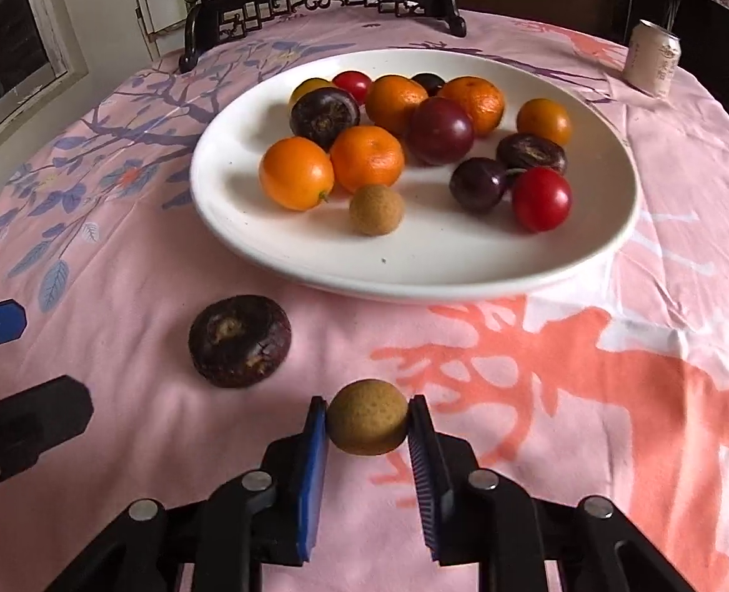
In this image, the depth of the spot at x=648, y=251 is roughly 17.3 centimetres.
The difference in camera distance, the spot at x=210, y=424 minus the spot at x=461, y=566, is 3.6 centimetres.
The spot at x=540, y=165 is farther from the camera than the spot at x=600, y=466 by 6.8 centimetres.
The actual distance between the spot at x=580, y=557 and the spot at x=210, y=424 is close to 13.4 centimetres.
